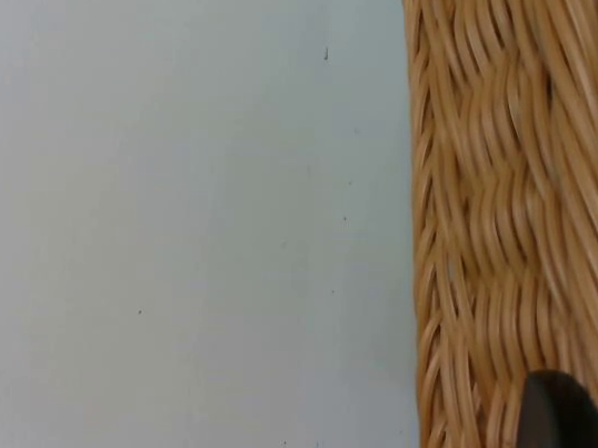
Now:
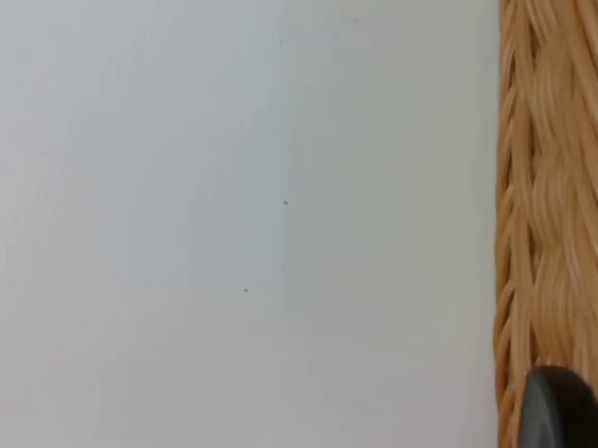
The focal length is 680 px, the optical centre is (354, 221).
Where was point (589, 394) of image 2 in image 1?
on the gripper
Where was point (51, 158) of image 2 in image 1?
out of view
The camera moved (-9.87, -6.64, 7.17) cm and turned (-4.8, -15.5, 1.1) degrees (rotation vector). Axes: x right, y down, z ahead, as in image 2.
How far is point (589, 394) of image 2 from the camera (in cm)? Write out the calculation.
Same point in image 1: it moves with the camera, so can't triangulate
Estimated depth ~ 10.4 cm
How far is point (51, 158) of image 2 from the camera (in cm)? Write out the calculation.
Same point in image 1: out of view, so can't triangulate
Estimated depth ~ 15.8 cm
